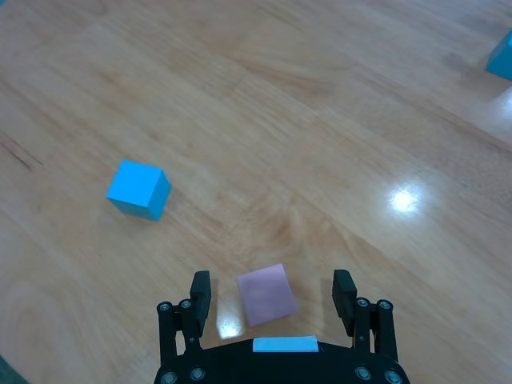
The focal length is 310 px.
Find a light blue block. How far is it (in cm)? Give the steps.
Pixel: (139, 190)
Opposite edges: (112, 179), (166, 199)
Size in the image = sqrt((166 - 112)^2 + (199 - 179)^2) = 58 px
Actual size: about 4.0 cm
Depth = focal length * actual size / size in the image = 310 * 4.0 / 58 = 21.4 cm
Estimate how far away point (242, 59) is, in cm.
30.2
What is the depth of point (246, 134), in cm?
26.8
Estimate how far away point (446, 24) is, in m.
0.33
